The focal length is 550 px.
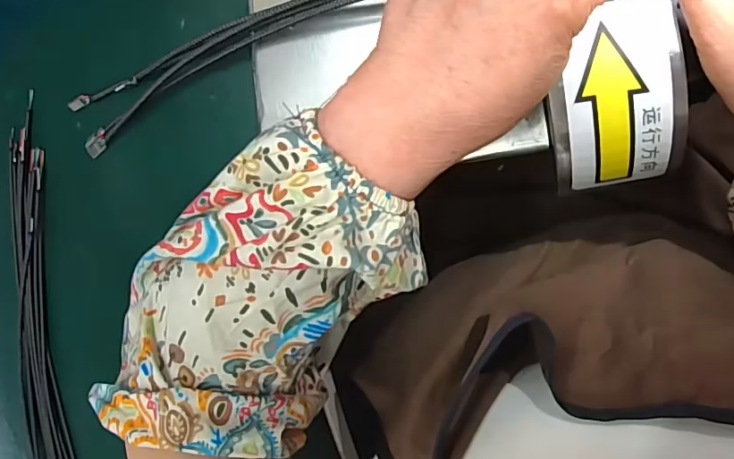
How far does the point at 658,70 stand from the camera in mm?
208

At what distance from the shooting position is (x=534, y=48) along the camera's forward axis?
171mm

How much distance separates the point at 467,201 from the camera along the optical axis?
512 mm

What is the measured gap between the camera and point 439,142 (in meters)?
0.20

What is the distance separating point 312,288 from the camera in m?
0.23

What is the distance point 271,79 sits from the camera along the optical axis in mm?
285

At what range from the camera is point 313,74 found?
278 mm
